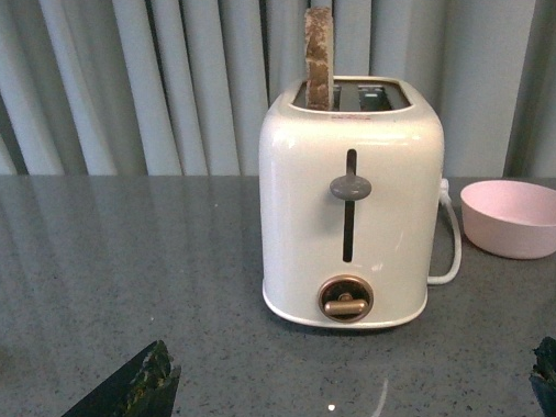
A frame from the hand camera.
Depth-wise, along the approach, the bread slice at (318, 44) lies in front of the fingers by 27.5 cm.
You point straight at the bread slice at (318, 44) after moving 0.0 cm to the left and 4.2 cm up.
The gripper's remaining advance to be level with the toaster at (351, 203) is 17.4 cm.
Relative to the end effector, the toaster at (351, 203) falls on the right.
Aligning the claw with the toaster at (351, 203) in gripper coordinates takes 1.9 cm to the right and 4.0 cm down.
